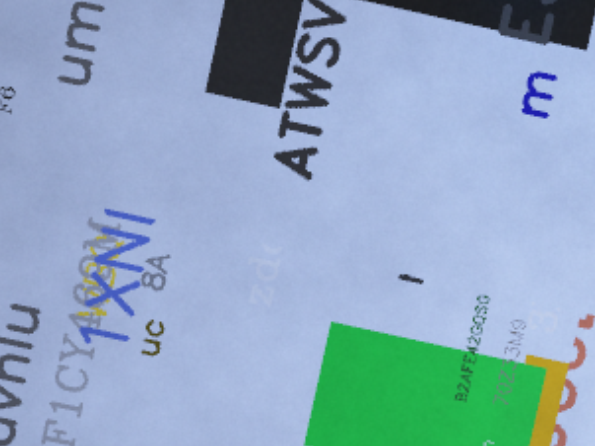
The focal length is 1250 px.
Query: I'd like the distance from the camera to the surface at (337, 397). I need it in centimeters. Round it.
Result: 51
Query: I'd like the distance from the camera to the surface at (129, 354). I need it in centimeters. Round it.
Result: 52
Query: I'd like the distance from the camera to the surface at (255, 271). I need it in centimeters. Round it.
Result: 51
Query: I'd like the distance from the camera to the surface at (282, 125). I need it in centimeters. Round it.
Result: 51
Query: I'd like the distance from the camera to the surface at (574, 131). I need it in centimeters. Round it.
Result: 50
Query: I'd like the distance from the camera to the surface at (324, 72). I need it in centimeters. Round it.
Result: 50
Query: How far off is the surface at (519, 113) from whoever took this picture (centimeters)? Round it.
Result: 50
